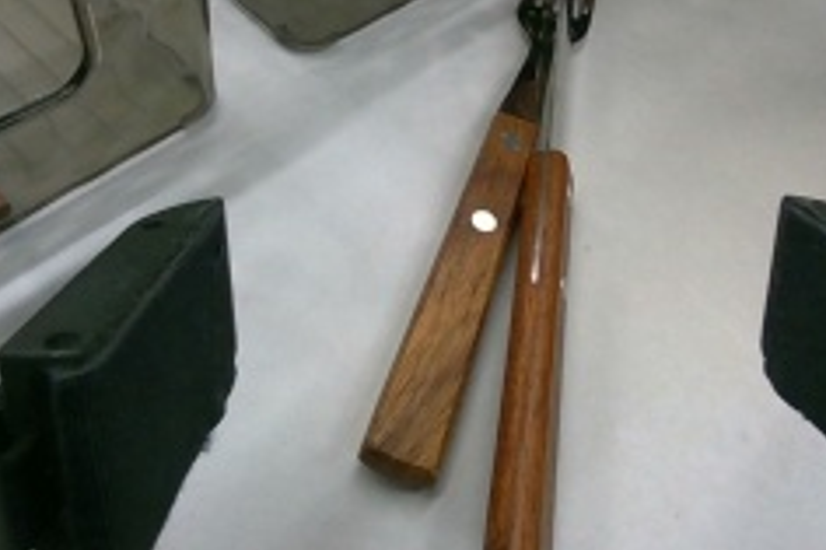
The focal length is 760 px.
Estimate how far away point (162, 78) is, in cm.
18.0
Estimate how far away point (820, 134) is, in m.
0.239
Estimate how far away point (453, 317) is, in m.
0.165
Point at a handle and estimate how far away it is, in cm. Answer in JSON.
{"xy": [400, 450], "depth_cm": 14.6}
